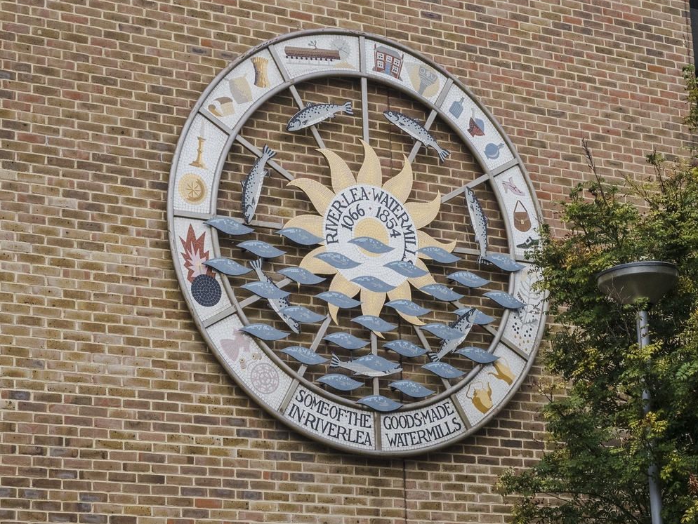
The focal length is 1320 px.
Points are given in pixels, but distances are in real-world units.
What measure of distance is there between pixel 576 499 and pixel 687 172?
2.80 m

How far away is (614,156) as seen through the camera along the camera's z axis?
13.6 meters

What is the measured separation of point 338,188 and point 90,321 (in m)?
2.62

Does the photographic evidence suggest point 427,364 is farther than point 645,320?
Yes

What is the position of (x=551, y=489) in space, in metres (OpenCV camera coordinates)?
(1.59, 1.78, 10.32)

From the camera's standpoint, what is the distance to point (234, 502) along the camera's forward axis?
10865mm

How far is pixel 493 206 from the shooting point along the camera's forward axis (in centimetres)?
1278

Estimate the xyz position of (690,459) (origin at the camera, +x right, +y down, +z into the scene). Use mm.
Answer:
(2380, 1375, 9171)

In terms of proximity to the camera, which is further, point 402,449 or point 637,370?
point 402,449

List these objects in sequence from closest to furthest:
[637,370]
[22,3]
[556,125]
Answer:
[637,370] < [22,3] < [556,125]

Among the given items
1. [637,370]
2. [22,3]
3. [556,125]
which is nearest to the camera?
[637,370]

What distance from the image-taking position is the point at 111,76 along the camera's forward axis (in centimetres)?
1145

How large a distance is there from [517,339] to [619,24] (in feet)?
12.9

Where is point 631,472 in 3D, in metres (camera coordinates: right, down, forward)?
(2.02, 1.50, 9.40)

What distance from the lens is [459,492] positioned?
11718mm

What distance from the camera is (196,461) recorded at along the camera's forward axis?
10827 mm

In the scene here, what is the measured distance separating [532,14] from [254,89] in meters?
3.37

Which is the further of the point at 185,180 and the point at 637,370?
the point at 185,180

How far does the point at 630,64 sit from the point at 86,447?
7144 mm

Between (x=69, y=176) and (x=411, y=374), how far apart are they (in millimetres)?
3449

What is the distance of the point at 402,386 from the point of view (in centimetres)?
1165

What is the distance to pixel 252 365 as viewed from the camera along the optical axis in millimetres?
11191

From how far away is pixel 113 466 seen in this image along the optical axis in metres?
10.5
